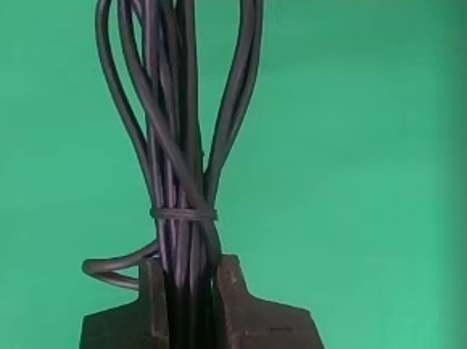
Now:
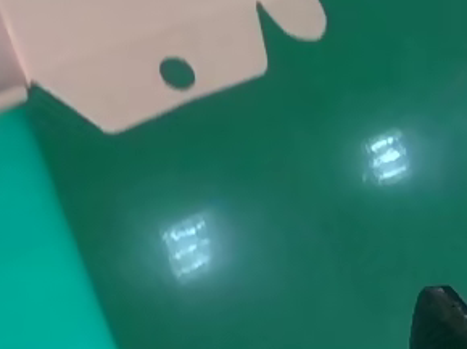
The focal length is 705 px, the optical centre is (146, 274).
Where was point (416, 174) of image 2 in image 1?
out of view
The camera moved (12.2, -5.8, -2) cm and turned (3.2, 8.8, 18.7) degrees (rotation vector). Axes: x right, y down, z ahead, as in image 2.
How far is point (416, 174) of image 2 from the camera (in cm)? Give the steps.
Match in image 1: out of view, so can't triangulate
Depth by eye ≈ 54.0 cm
